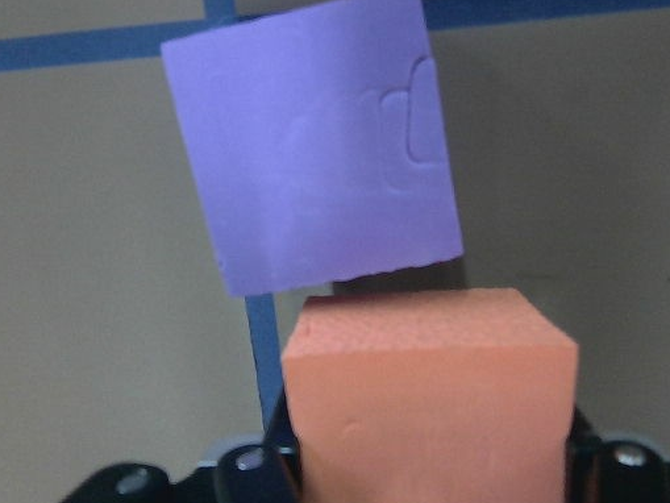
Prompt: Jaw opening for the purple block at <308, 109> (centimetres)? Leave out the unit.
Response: 5.8

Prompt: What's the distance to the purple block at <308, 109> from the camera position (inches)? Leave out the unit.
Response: 5.4

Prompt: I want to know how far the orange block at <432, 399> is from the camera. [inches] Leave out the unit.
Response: 4.6

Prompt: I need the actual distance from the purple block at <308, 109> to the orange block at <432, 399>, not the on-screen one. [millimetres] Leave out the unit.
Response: 67

